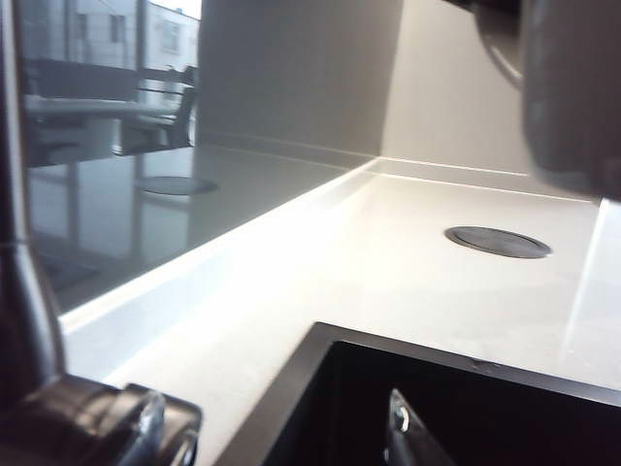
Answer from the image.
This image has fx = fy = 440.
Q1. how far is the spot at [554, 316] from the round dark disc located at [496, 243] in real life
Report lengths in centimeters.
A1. 28.7 centimeters

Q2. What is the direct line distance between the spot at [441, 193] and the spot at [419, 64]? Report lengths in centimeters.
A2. 39.3 centimeters

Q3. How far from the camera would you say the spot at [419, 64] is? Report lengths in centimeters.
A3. 128.2 centimeters

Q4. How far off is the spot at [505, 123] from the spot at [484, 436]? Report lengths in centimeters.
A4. 110.8 centimeters

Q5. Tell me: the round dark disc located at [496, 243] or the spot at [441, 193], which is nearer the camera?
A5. the round dark disc located at [496, 243]

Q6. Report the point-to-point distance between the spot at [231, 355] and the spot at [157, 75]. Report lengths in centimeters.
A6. 23.4 centimeters

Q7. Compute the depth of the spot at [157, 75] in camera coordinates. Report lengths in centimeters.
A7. 35.9 centimeters

